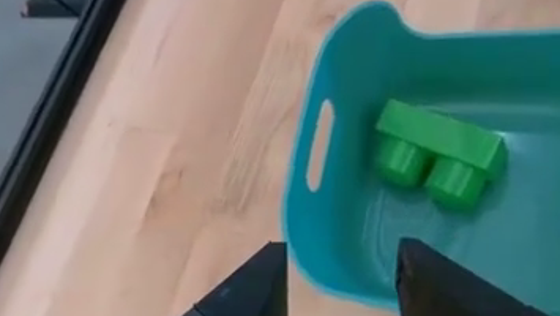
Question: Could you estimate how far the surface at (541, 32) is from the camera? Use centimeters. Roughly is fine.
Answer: The depth is 24 cm.

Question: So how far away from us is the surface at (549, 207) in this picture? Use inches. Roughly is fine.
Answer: Estimated at 10 in.

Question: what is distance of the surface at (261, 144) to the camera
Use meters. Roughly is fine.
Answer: The surface at (261, 144) sits about 0.34 m away.

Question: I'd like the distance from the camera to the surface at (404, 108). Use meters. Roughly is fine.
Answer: Maybe 0.27 m.

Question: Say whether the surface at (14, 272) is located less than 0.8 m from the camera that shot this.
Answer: Yes

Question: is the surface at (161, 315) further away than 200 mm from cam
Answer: Yes

